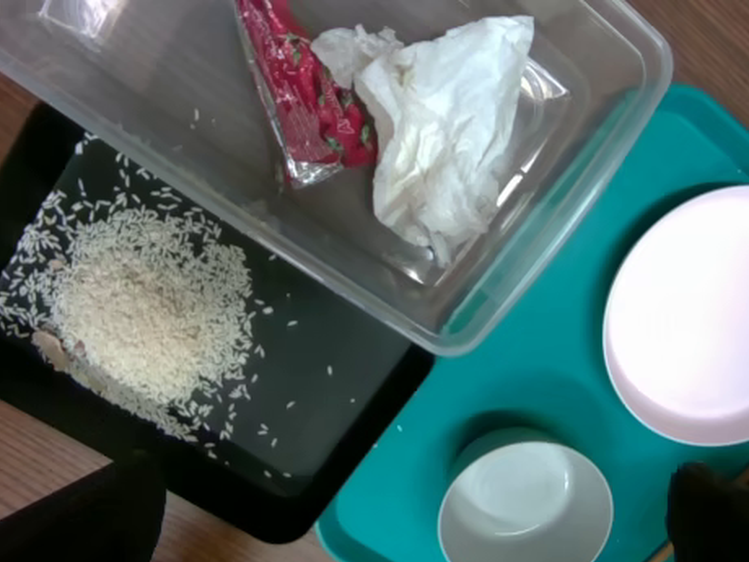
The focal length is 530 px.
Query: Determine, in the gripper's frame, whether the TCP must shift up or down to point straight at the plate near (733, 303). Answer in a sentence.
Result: In the tool frame, the vertical direction toward the plate near (733, 303) is down.
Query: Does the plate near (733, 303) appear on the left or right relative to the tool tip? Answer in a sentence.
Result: Horizontally, the plate near (733, 303) is offset from the gripper to the right.
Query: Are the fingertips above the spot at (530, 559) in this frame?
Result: Yes.
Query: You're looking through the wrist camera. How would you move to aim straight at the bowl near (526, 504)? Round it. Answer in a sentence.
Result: To aim the arm at the bowl near (526, 504), jog it 0.08m to the right and 0.25m down.
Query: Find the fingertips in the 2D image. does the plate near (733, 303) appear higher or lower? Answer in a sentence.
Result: In the 2D image, the plate near (733, 303) appears higher than the fingertips.
